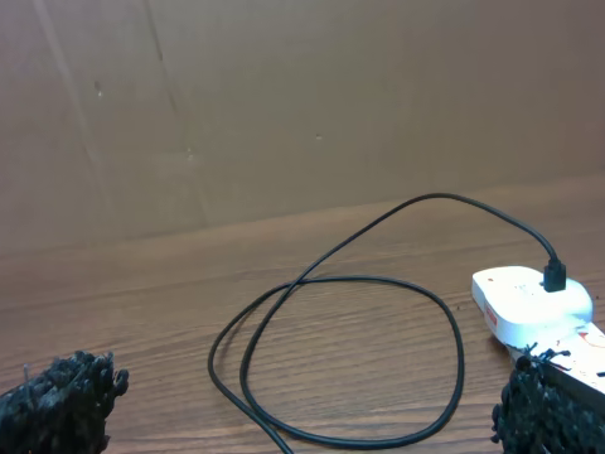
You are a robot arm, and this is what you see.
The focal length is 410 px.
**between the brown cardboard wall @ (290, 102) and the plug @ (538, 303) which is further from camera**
the brown cardboard wall

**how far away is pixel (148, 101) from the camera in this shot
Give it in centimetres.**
57.6 cm

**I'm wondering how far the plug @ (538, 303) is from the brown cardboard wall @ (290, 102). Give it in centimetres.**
41.0 cm

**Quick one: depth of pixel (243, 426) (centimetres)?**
30.7 cm

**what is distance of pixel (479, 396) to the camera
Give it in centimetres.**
29.4 cm

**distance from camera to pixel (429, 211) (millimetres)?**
575 mm

